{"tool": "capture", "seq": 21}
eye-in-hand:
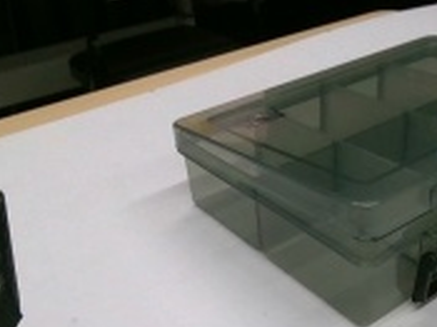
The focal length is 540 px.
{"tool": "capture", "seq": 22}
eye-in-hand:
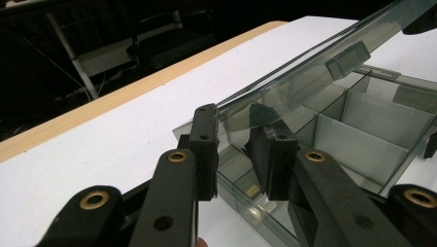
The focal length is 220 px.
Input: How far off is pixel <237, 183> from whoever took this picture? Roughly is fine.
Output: approximately 15 centimetres
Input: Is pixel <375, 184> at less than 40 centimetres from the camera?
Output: yes
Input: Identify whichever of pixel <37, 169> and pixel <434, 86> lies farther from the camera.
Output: pixel <37, 169>
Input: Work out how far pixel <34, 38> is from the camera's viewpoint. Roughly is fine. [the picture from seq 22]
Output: approximately 136 centimetres
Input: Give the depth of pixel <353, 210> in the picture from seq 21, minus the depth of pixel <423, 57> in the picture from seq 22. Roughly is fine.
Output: -13 centimetres
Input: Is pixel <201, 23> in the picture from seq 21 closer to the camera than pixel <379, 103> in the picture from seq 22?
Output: no
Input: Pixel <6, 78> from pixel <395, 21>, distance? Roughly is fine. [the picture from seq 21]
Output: approximately 135 centimetres
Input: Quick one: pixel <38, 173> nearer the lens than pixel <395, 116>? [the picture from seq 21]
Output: no
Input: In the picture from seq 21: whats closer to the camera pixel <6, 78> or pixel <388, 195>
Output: pixel <388, 195>
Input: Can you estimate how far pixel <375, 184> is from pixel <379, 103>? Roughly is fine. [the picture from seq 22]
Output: approximately 7 centimetres
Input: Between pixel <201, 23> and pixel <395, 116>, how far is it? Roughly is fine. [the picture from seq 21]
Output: approximately 162 centimetres
